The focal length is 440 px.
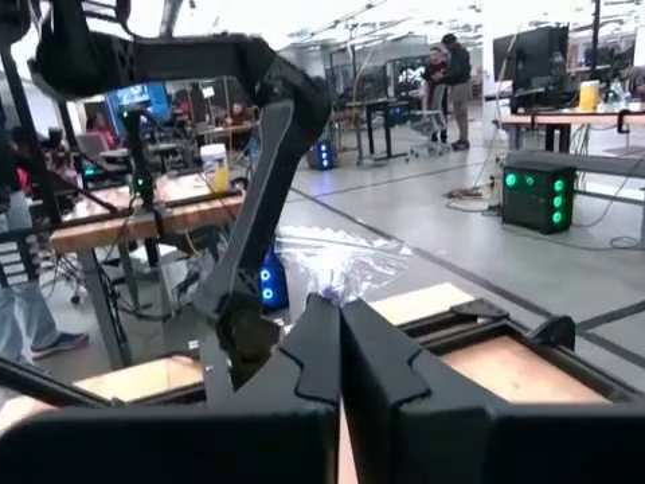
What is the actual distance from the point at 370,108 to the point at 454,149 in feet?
4.699

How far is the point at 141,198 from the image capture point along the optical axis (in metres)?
1.766

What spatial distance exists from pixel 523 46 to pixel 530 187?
1.387 m

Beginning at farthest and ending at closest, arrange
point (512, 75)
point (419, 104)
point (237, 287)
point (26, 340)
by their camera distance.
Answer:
1. point (419, 104)
2. point (512, 75)
3. point (26, 340)
4. point (237, 287)

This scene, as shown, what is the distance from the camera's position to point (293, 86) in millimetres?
500

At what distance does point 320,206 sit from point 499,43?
2.349 meters

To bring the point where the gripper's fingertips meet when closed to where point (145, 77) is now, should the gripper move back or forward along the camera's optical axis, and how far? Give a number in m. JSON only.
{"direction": "forward", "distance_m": 0.283}

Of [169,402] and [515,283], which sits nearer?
[169,402]

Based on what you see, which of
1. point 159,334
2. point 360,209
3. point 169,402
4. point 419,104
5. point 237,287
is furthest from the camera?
point 419,104

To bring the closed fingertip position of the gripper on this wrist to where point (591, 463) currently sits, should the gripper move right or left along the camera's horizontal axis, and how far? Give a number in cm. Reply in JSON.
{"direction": "right", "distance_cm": 1.8}

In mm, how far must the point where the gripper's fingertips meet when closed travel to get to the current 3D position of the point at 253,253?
409

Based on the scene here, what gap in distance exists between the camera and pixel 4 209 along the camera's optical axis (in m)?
1.658

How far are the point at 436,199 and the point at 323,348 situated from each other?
465.3 cm

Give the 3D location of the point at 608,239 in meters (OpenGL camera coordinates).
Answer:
(1.970, 0.015, -3.109)

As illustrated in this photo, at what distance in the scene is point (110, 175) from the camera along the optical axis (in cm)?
257.2

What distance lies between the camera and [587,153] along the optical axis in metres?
3.482

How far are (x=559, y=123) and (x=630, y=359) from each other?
6.545ft

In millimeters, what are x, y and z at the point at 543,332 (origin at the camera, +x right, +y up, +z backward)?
(287, -118, -584)

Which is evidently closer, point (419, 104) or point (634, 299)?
point (634, 299)

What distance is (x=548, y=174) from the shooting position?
10.568 ft

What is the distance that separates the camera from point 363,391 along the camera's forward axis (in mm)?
79

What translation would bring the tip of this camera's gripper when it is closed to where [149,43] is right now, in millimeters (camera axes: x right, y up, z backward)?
(-165, 201, -283)

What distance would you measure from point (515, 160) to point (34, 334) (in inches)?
139.18

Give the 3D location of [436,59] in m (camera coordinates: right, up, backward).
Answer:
(1.448, 2.339, -5.648)

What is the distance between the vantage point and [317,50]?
5.577 m

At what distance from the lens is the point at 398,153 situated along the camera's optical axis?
655.2cm

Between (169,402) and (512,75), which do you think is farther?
(512,75)
